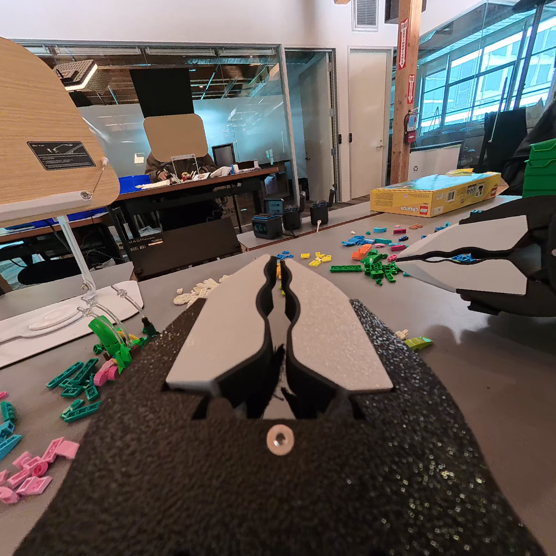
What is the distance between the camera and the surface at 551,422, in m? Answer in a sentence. It's roughly 0.14 metres from the lens.
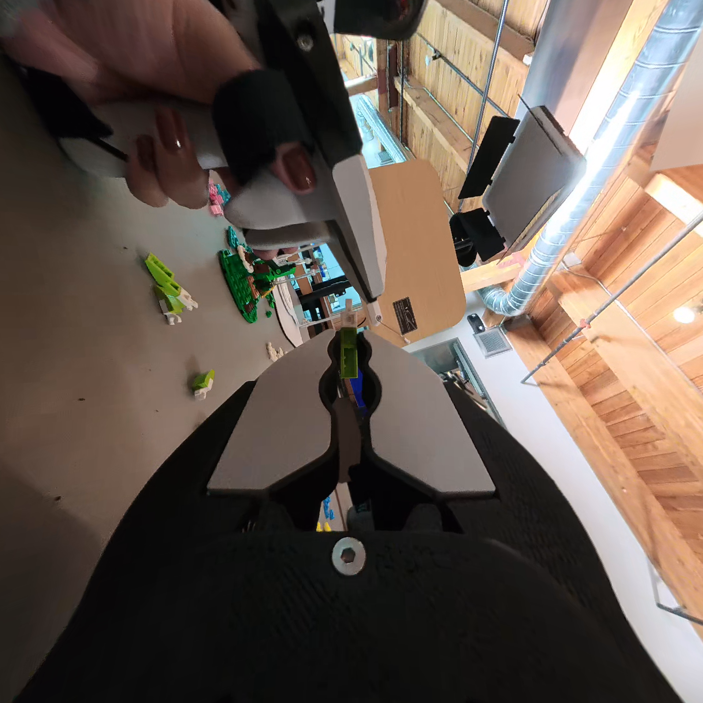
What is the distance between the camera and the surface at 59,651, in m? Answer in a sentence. It's roughly 0.04 metres from the lens.
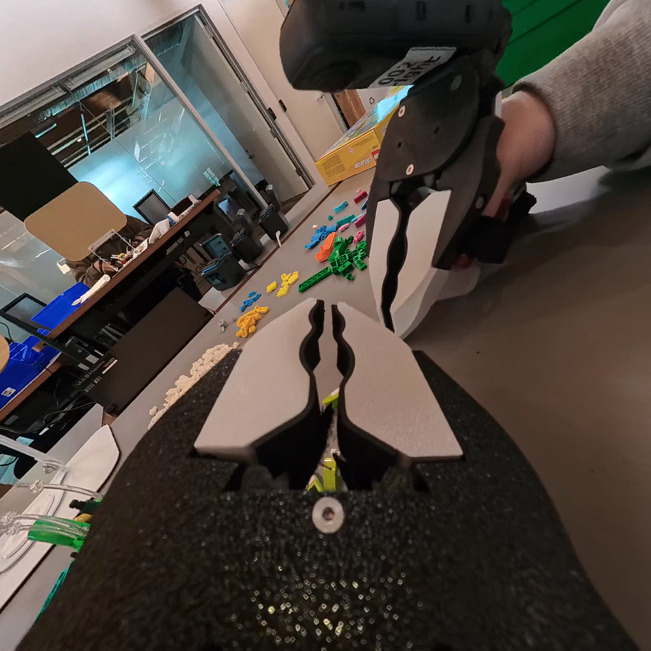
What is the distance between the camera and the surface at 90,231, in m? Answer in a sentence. It's roughly 1.32 metres from the lens.
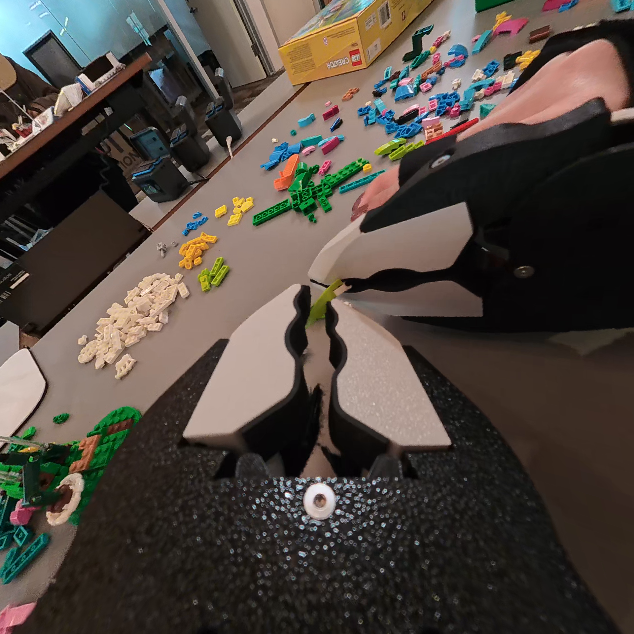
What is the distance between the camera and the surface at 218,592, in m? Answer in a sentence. It's roughly 0.04 metres from the lens.
